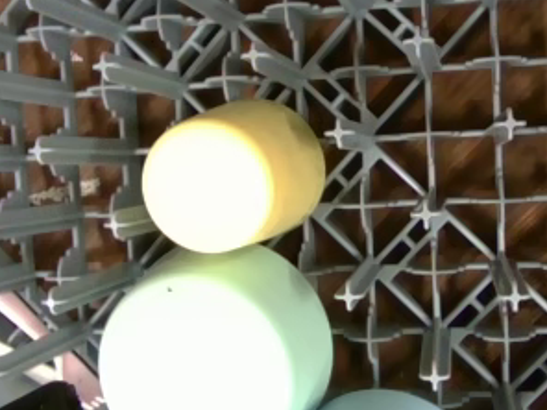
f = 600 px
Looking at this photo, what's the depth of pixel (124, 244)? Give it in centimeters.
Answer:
40.0 centimeters
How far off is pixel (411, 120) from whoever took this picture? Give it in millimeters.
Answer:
335 millimeters
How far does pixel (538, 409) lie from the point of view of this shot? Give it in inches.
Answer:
12.9 inches
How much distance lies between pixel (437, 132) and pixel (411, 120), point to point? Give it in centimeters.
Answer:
1.8 centimeters
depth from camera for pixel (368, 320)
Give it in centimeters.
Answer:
34.7 centimeters
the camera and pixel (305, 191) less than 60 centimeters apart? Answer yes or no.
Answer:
Yes
